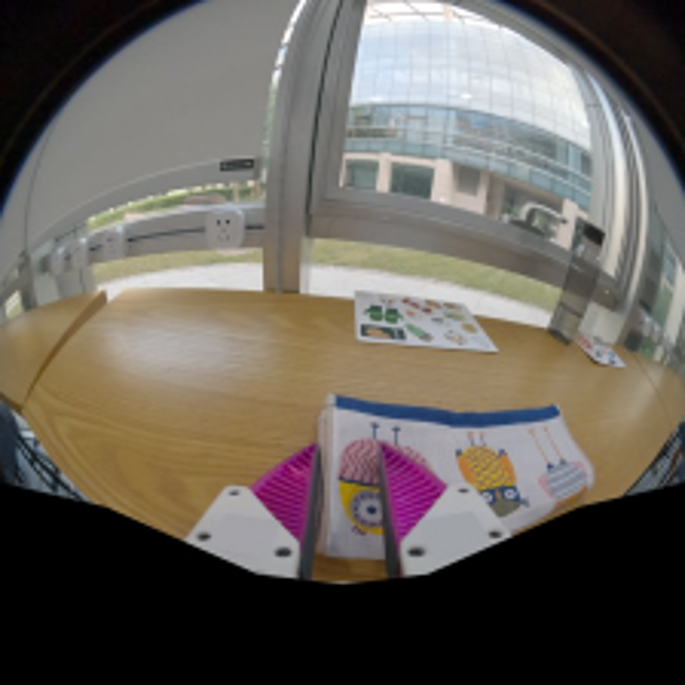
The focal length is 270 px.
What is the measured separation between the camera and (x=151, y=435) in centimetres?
18.4

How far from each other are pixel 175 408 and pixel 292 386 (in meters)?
0.122

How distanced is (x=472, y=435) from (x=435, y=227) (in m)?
0.363

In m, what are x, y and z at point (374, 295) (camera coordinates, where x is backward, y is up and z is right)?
(-0.454, 0.080, 0.054)

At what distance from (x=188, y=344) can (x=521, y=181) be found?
678mm

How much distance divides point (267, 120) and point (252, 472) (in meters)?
0.426

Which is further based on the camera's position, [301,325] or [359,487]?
[301,325]

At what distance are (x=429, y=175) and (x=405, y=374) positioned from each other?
385 millimetres

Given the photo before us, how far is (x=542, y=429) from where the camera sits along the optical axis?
21.2 centimetres

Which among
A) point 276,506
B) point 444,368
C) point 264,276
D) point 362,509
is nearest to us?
point 276,506

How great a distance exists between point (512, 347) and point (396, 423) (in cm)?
27.5

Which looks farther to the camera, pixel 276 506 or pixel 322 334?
pixel 322 334

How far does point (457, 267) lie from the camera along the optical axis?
1.772 ft

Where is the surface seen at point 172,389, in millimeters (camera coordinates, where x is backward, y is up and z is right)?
(-235, -50, -178)

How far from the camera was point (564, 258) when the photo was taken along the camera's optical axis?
433mm

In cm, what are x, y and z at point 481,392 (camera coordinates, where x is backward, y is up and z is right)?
(-27.5, -5.9, 15.9)

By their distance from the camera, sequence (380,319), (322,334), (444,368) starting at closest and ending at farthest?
(444,368) < (322,334) < (380,319)

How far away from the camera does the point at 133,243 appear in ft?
1.309

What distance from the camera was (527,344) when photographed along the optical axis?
1.247 feet

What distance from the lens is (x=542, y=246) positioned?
43.3cm

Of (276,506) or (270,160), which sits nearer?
(276,506)

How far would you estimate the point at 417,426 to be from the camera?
220 millimetres

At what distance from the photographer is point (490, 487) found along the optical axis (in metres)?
0.166
